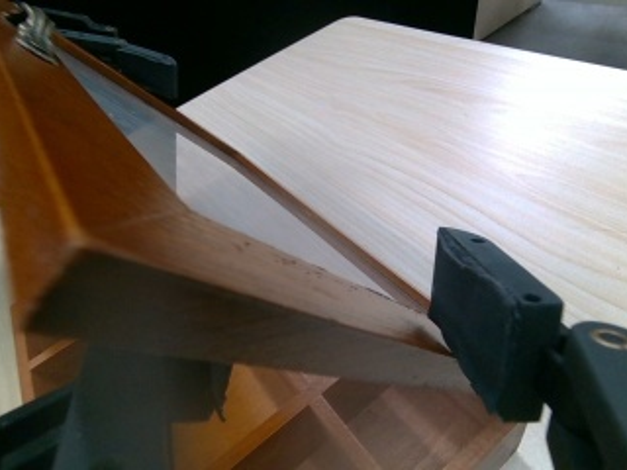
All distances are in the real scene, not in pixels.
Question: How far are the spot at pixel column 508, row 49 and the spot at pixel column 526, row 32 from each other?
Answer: around 67.7 inches

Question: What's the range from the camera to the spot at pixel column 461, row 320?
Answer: around 3.6 inches

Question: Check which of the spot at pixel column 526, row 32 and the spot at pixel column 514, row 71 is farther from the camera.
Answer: the spot at pixel column 526, row 32

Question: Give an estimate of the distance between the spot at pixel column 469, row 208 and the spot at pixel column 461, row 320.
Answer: around 10.1 inches

